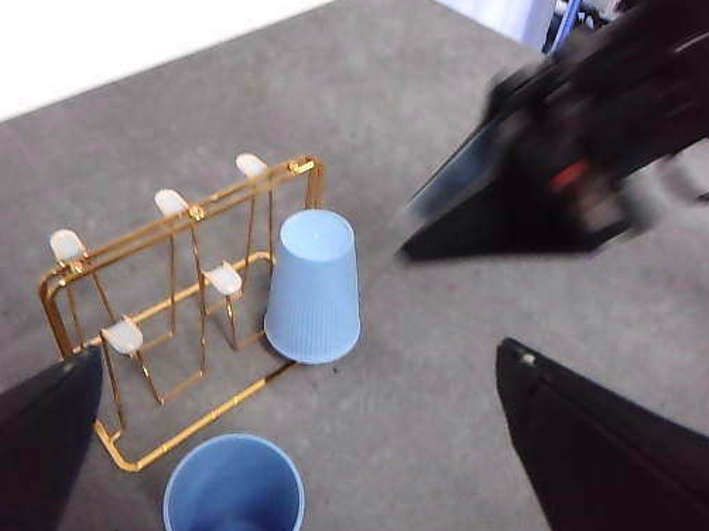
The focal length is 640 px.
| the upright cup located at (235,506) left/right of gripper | left |
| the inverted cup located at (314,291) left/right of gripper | right |
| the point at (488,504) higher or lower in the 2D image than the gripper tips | lower |
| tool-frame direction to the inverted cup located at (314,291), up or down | down |
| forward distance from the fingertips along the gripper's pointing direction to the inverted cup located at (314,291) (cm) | 32.9 |
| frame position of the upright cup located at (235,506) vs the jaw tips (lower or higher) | lower |
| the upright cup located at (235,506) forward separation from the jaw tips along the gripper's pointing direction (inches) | 9.8 |
